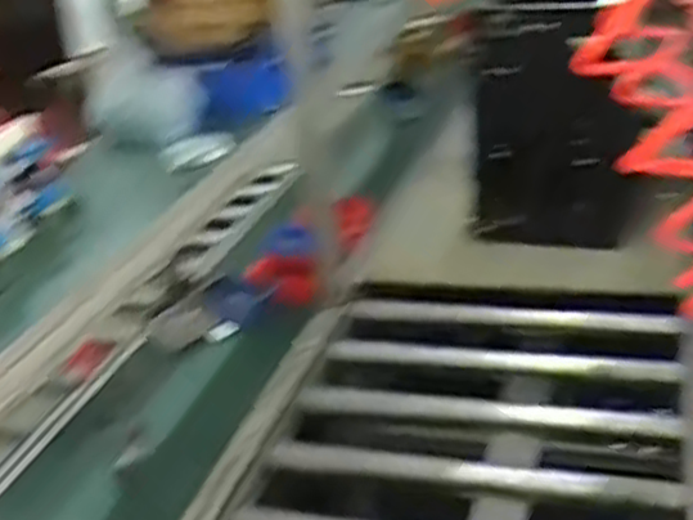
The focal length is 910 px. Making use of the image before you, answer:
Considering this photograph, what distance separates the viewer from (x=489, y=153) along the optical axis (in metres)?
1.860

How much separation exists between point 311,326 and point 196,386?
0.735 ft

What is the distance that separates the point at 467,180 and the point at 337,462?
2.579ft

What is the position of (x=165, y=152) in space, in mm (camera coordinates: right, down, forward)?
(-278, -165, 1392)

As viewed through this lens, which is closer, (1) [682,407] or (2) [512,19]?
(1) [682,407]

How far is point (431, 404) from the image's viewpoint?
1492 mm

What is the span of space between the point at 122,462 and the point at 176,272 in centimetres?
69.5

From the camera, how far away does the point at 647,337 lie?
1685 mm

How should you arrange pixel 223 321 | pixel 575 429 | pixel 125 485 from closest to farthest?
pixel 125 485 → pixel 575 429 → pixel 223 321

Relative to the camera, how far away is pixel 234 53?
1538 millimetres

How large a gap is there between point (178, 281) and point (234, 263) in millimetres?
185

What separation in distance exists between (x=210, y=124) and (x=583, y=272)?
897mm

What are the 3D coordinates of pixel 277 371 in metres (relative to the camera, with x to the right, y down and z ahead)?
(-0.118, 0.188, 1.541)

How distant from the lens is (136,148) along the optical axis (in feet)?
4.786

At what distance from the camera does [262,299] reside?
167.3cm

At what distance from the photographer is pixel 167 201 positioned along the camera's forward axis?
1487 mm

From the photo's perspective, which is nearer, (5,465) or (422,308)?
(5,465)

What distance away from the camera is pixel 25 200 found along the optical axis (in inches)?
44.90

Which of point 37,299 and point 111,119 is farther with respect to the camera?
point 111,119

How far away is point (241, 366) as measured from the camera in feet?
4.949

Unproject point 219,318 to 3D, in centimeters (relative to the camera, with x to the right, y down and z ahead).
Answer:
(-23.7, 10.9, 169.0)

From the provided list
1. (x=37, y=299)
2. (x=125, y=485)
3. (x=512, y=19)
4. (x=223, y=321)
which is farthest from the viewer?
(x=512, y=19)

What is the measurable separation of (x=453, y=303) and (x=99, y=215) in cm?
69.3
